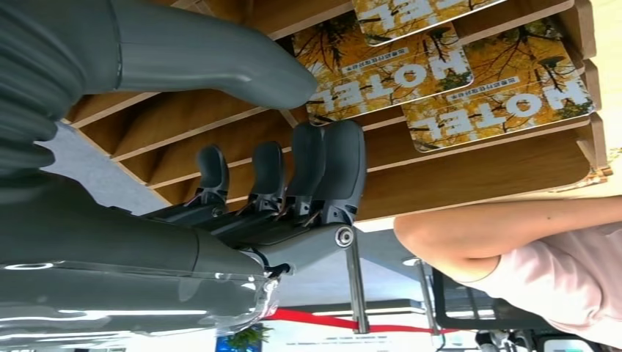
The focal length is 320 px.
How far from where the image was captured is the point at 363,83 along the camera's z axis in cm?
10.1

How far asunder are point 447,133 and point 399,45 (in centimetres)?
3.3

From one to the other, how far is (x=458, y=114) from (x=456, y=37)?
0.079ft

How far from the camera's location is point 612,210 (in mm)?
519

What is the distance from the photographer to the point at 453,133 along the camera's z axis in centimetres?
10.4

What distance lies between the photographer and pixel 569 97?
0.096m

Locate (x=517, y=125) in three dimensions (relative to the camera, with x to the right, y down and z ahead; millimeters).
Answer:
(66, -17, 99)

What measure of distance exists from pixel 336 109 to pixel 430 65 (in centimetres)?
3.2

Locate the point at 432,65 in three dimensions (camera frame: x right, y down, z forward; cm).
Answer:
(3.7, -3.5, 9.6)

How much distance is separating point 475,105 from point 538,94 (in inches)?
0.72

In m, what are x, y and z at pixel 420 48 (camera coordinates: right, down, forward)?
(0.034, -0.041, 0.098)

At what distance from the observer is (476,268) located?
0.422 meters

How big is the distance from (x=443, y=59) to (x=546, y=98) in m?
0.035

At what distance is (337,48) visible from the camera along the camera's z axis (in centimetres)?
10.6

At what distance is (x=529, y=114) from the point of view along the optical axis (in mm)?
98

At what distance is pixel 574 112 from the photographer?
94 millimetres

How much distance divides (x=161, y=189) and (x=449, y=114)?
12.5 centimetres

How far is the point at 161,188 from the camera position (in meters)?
0.145
